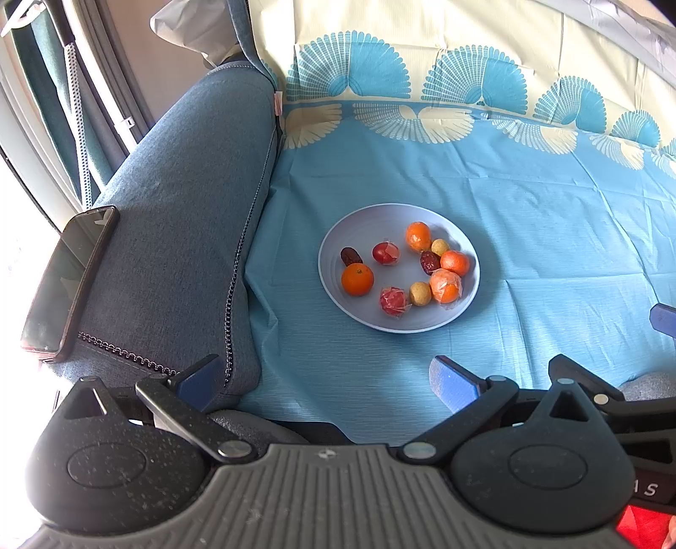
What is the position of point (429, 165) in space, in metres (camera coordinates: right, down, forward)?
(0.176, -0.207, 0.515)

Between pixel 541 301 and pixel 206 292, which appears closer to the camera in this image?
pixel 206 292

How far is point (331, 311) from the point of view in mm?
362

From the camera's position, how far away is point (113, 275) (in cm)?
22.7

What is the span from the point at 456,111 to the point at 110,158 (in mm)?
897

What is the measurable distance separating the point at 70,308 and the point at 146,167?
19.9 cm

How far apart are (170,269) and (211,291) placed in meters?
0.052

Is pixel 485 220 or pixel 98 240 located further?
pixel 485 220

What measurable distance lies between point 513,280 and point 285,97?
0.569 metres

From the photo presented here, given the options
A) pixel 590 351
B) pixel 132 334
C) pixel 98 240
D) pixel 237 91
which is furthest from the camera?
pixel 237 91

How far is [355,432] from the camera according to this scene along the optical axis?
284 mm

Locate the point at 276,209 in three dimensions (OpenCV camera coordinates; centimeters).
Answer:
(-8.3, -11.3, 47.5)

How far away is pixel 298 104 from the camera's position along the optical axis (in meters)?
0.607

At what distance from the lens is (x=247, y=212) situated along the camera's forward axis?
42.1 cm

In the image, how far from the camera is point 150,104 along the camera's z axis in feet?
2.537

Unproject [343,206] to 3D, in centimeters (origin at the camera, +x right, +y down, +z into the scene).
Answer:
(2.1, -11.4, 46.8)

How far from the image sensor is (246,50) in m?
0.520

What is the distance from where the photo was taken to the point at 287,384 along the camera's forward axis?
0.288 m

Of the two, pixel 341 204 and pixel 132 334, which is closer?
pixel 132 334

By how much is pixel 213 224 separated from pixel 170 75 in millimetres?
765

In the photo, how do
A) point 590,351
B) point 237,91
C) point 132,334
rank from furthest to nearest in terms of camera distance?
1. point 237,91
2. point 590,351
3. point 132,334

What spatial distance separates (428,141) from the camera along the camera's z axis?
1.836 feet

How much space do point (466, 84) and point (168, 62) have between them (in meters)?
0.821
